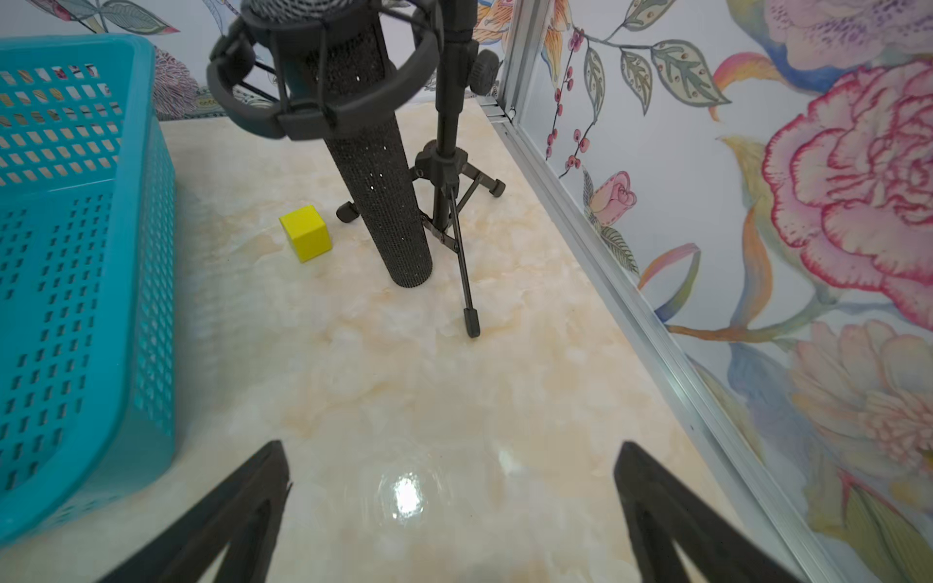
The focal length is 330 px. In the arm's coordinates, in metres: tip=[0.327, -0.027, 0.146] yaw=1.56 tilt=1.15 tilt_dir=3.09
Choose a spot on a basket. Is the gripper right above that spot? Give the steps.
Basket: at (85, 164)
Going straight down, the gripper lands at: (439, 515)
Offset right in the image ~ -0.331 m
Offset up in the image ~ 0.235 m
Image right, in the arm's axes = (cos(yaw), sin(yaw)) = (cos(1.56), sin(1.56)) = (0.011, 1.000)
Image up, in the arm's axes = (-sin(yaw), cos(yaw)) = (-1.000, 0.011)
Move = offset right * image right + offset up * image up = -0.331 * (0.011, 1.000) + 0.235 * (-1.000, 0.011) = (-0.239, -0.328) m
Goal = tip + move = (0.327, -0.027) + (-0.239, -0.328) = (0.088, -0.355) m
Length of the move = sqrt((-0.239)**2 + (-0.328)**2) = 0.406 m
Lined up (within 0.02 m)? 0.406 >= 0.02, so no
